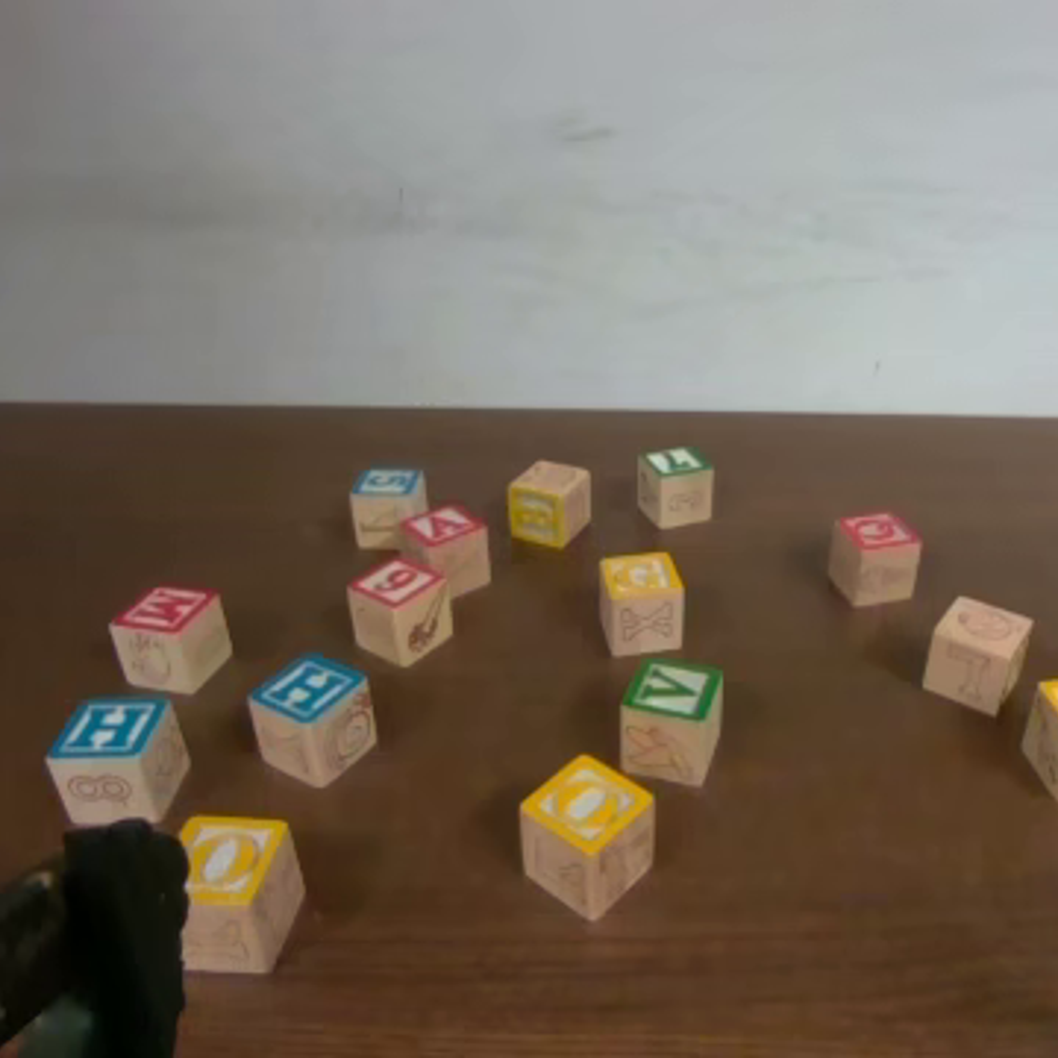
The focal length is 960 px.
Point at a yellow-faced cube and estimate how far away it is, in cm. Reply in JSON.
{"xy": [245, 886], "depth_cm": 26.3}
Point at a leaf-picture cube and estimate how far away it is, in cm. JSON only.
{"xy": [310, 706], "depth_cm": 33.3}
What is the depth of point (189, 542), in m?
0.487
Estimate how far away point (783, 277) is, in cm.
59.3
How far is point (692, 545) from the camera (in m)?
0.486
